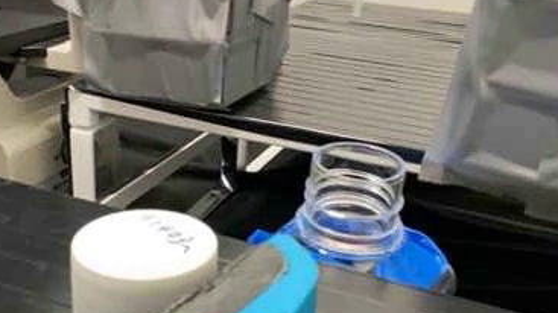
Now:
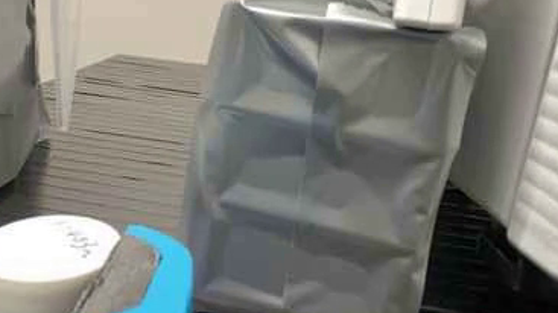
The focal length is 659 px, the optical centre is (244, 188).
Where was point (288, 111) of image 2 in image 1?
out of view
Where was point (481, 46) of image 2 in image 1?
out of view
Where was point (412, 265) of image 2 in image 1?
out of view
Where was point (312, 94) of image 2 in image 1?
out of view
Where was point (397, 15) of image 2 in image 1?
out of view
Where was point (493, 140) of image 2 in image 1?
out of view
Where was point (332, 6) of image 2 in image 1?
out of view
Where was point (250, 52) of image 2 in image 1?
out of view
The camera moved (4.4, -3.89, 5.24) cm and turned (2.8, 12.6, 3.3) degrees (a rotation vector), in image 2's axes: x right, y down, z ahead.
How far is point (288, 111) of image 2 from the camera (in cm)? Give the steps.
Same point in image 1: out of view, so can't triangulate
Depth by eye ≈ 22.0 cm
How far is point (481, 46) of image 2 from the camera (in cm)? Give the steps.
Same point in image 1: out of view, so can't triangulate
Depth by eye ≈ 20.4 cm
